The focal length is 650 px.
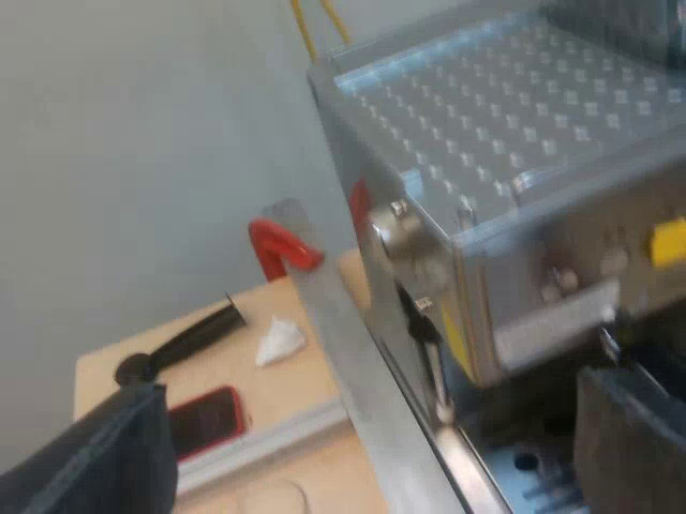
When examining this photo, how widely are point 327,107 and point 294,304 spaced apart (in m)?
0.357

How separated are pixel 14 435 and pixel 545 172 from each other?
3.567 ft

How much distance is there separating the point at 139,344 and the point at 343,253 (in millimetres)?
283

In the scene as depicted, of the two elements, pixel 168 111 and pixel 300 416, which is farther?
pixel 168 111

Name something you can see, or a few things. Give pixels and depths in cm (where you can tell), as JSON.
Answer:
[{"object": "espresso machine", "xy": [515, 118]}, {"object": "dark rod", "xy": [188, 337], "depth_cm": 72.8}]

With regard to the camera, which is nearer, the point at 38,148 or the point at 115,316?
the point at 38,148

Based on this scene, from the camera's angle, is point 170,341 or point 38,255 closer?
point 170,341

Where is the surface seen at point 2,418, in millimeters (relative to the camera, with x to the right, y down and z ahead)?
(-572, 238, 1074)

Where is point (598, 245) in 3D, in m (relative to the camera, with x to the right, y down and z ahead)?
(0.115, -0.013, 0.305)

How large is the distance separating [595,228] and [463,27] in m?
0.238

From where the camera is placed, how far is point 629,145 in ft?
0.964

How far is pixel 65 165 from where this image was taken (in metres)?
0.875

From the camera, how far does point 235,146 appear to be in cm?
92.7

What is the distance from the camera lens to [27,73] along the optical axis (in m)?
0.800

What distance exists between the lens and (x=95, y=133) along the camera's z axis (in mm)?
862

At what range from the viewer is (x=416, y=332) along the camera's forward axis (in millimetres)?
449

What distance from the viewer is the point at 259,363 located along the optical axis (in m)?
0.689

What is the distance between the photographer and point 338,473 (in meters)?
0.583
